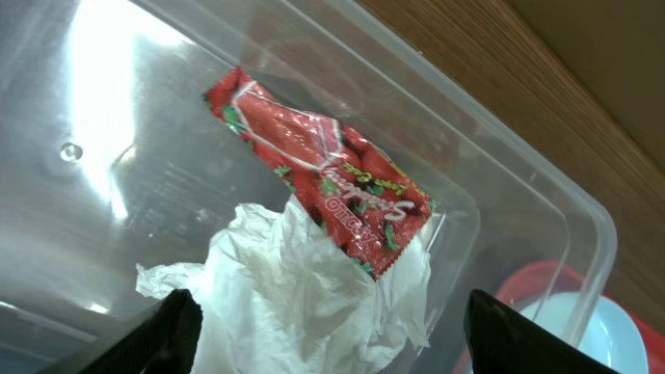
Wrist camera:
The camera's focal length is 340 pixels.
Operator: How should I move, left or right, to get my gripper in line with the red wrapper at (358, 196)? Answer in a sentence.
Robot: From the hand's current position, the red wrapper at (358, 196) is to the right.
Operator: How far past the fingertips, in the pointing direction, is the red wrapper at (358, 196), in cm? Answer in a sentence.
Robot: Ignoring sideways offset, the red wrapper at (358, 196) is ahead of the fingertips along the approach axis by 9.5 cm.
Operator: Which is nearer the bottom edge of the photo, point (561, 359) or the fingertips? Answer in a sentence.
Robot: Point (561, 359) is closer to the bottom edge than the fingertips.
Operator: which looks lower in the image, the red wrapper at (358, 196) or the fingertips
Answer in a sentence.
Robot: In the image, the fingertips appear lower than the red wrapper at (358, 196).
